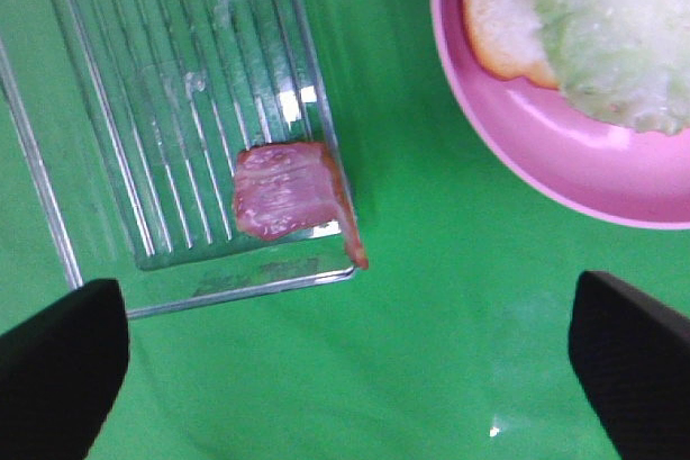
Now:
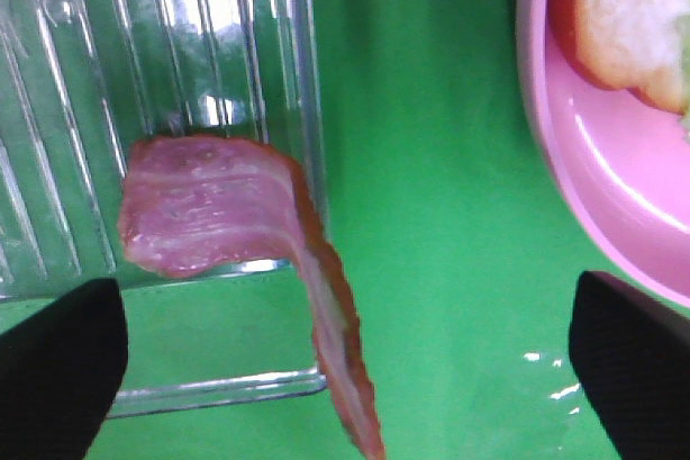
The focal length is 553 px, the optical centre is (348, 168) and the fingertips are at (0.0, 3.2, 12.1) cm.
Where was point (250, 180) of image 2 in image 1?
[305, 169]
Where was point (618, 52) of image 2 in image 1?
[504, 56]
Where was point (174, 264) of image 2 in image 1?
[267, 231]
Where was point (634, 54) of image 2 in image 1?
[515, 56]
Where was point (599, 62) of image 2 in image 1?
[494, 63]
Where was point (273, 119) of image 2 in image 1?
[315, 130]
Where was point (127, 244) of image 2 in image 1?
[238, 218]
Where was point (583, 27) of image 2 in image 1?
[477, 45]
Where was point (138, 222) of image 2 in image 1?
[244, 203]
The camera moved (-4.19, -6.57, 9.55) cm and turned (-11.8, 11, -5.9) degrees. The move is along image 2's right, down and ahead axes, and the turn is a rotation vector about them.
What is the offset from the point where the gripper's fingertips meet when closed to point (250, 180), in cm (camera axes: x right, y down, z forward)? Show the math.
In image 1: (305, 169)
Lens distortion: small
Corrected for the turn = (305, 169) rotated by (11.8, -11, 5.9) degrees = (199, 41)
Disparity in y = 41 - 180 = -139 px
Pixels from centre = 41 - 168 = -127 px
Depth = (focal length · move down - pixels from centre · move ahead) / disparity = (553 · (-6.57) - (-127) · 9.55) / (-139) = (-3633.21 - (-1212.85)) / (-139) = -2420.36 / (-139) = 17.4 cm
Right of the camera = (x - centre x) · depth / focal length = (250 - 348) · 17.4 / 553 = -3.1 cm
Down from the camera = (y - centre y) · depth / focal length = (180 - 168) · 17.4 / 553 = 0.4 cm
From the fingertips = (right, down, depth) - fingertips = (-3.1, 0.4, 17.4) - (0.0, 3.2, 12.1) = (-3.1, -2.8, 5.3) cm
If I closed now, would that point be between the fingertips? no
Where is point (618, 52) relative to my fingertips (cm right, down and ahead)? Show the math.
In image 1: (504, 56)
Lens distortion: small
Corrected for the turn = (504, 56) rotated by (11.8, -11, 5.9) degrees = (417, -51)
Disparity in x = 417 - 618 = -201 px
Pixels from centre = 417 - 348 = 69 px
Depth = (focal length · move right - pixels from centre · move ahead) / disparity = (553 · (-4.19) - 69 · 9.55) / (-201) = (-2317.07 - 658.95) / (-201) = -2976.02 / (-201) = 14.8 cm
Right of the camera = (x - centre x) · depth / focal length = (618 - 348) · 14.8 / 553 = 7.2 cm
Down from the camera = (y - centre y) · depth / focal length = (52 - 168) · 14.8 / 553 = -3.1 cm
From the fingertips = (right, down, depth) - fingertips = (7.2, -3.1, 14.8) - (0.0, 3.2, 12.1) = (7.2, -6.3, 2.7) cm
If I closed now, would that point be between the fingertips? no
